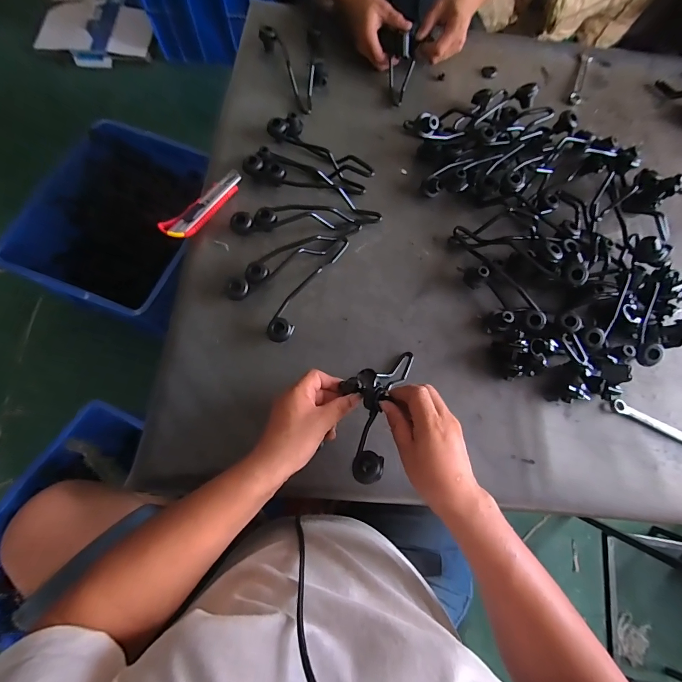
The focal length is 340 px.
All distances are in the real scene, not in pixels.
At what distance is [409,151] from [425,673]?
2.232 feet

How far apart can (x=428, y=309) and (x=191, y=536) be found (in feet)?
1.353

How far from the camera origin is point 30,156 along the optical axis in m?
1.423

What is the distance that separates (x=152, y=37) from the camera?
1.544m

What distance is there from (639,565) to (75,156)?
7.360 ft

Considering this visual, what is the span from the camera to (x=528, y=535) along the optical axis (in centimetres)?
112.9

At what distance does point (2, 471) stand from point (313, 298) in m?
1.212

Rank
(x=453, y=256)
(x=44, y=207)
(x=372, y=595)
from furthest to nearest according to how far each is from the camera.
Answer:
(x=44, y=207), (x=453, y=256), (x=372, y=595)

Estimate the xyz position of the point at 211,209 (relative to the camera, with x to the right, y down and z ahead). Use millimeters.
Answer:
(-202, -205, 534)

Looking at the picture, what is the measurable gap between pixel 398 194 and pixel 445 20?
1.057 feet

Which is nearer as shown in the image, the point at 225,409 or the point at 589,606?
the point at 225,409

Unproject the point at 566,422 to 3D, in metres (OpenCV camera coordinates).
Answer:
(0.327, 0.118, 0.496)

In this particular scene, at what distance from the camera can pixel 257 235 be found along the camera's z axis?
0.547 meters

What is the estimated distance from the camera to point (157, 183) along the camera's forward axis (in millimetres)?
1182

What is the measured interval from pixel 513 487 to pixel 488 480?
35 mm

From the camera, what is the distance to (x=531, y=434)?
48.5 centimetres

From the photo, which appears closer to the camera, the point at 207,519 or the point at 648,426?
the point at 207,519

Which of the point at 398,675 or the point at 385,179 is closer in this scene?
the point at 398,675

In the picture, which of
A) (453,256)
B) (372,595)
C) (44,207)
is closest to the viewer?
(372,595)

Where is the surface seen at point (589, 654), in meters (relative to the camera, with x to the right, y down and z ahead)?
(0.227, 0.286, 0.313)

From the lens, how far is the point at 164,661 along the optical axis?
0.231 m

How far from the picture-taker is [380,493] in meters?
0.434

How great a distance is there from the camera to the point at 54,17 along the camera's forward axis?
154.9 centimetres
